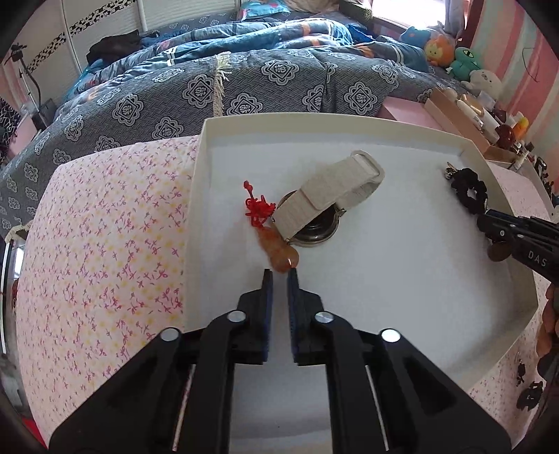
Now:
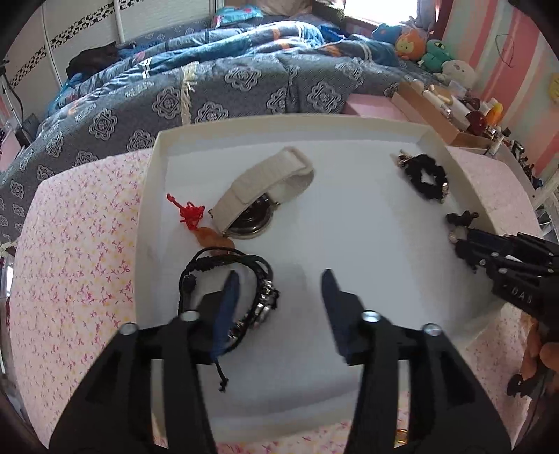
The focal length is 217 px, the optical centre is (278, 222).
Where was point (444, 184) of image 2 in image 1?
[486, 200]
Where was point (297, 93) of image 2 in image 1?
[334, 91]
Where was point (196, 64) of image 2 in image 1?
[229, 53]
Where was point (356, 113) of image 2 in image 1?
[393, 117]
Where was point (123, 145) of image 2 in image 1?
[148, 132]
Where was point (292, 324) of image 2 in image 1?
hidden
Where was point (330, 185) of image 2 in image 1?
[388, 193]
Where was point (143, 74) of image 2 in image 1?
[168, 62]
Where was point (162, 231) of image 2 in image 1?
[210, 233]
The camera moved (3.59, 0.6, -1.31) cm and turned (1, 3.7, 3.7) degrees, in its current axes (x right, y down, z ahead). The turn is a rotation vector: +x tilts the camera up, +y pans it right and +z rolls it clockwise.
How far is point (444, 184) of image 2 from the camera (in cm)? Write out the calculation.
Same point in image 1: (486, 200)
Lens distortion: too large to triangulate
Depth by eye: about 18.7 cm
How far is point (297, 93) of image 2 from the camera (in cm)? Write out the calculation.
Same point in image 1: (334, 91)
Lens distortion: too large to triangulate
Depth by eye: about 44.7 cm
